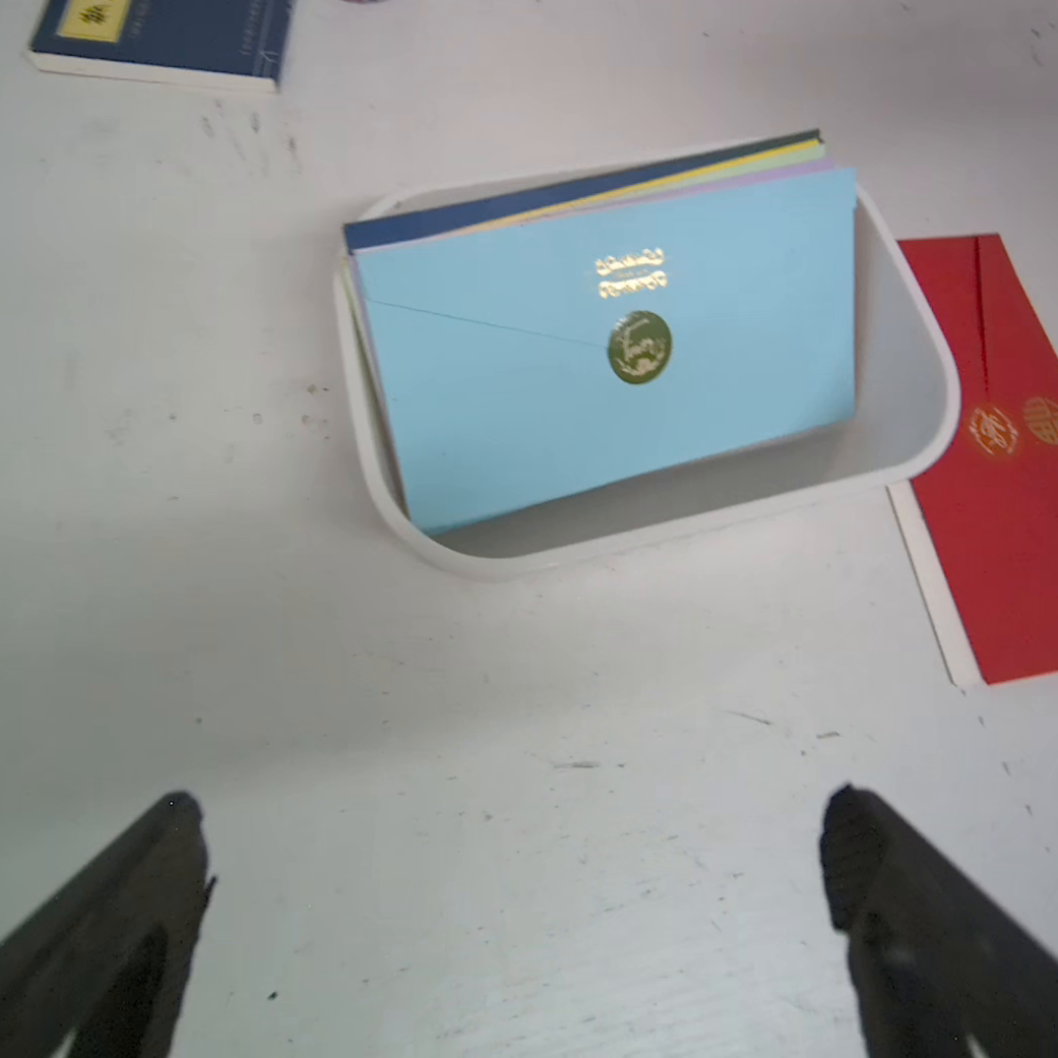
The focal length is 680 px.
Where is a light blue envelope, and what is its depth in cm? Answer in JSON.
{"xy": [593, 349], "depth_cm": 27.9}
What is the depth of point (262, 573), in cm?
28.7
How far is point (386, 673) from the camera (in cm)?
27.8
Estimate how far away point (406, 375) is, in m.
0.263
